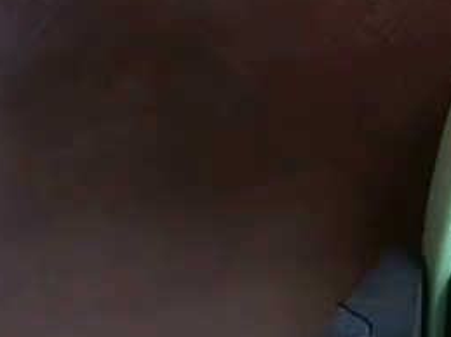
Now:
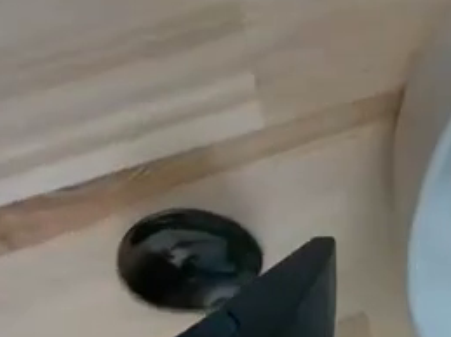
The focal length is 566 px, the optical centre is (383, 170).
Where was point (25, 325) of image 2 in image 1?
out of view
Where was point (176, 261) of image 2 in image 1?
out of view
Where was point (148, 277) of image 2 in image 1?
out of view
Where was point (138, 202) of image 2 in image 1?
out of view
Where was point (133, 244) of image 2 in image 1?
out of view
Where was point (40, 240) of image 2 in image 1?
out of view
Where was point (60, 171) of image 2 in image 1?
out of view
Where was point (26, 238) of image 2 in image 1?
out of view
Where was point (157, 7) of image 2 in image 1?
out of view
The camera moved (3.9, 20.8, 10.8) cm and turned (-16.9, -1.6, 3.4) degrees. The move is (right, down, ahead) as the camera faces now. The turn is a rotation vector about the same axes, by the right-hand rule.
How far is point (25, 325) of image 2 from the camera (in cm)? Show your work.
Match in image 1: out of view, so can't triangulate
Estimated depth ≈ 18.0 cm
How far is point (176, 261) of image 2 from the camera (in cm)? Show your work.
Match in image 1: out of view, so can't triangulate
Estimated depth ≈ 16.8 cm
